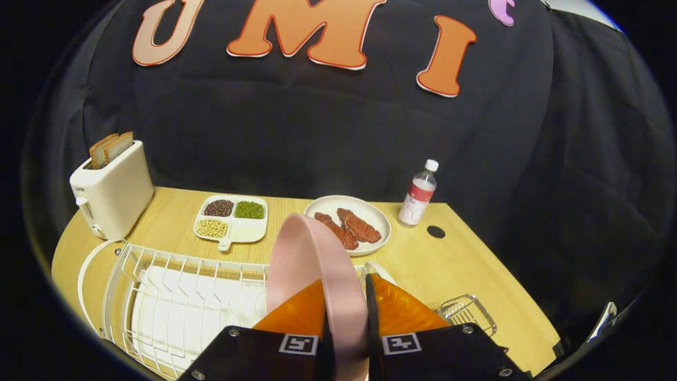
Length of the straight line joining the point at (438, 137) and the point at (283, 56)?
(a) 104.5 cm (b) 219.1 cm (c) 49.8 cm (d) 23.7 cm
(c) 49.8 cm
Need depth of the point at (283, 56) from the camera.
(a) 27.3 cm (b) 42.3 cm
(b) 42.3 cm
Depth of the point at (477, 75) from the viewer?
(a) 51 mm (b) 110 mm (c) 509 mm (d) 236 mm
(c) 509 mm
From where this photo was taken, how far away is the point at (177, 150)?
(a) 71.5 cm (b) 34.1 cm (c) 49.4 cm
(c) 49.4 cm
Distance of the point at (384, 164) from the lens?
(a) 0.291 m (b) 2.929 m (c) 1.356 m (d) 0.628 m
(d) 0.628 m
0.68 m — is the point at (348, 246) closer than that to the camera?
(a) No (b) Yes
(b) Yes
